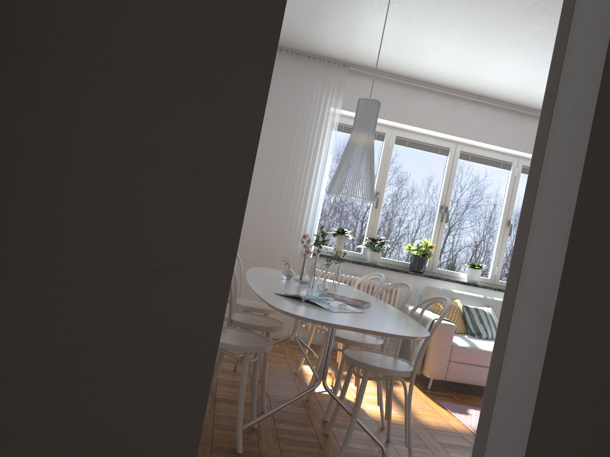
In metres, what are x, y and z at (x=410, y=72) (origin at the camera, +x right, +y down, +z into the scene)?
(1.06, -1.66, 5.29)

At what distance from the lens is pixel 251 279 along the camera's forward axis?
3.26m

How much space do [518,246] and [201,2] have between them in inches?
23.6

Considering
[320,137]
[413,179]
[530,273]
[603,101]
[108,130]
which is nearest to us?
[108,130]

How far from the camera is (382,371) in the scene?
270 centimetres

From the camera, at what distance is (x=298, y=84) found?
532 centimetres

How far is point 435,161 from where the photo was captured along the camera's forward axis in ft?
19.3

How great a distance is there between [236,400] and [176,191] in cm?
289

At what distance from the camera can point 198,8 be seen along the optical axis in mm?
663

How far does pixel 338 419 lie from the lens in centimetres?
334

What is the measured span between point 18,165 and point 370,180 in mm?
2652

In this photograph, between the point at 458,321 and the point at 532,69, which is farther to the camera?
the point at 458,321

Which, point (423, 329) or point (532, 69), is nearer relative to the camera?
point (423, 329)

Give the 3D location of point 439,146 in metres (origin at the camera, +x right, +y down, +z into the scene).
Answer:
(1.49, -1.02, 5.88)

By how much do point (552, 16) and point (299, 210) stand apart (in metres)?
2.78

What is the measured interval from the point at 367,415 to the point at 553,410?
9.68 ft

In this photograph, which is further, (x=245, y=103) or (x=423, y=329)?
(x=423, y=329)

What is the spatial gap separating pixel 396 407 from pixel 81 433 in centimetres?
347

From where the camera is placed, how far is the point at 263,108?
678 millimetres

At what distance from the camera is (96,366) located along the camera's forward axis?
0.66 m

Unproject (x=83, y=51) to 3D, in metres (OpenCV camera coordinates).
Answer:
(-0.27, -0.23, 0.65)

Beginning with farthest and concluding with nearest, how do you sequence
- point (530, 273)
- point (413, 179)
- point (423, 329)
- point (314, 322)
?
point (413, 179) → point (423, 329) → point (314, 322) → point (530, 273)

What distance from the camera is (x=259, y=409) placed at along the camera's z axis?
325 cm
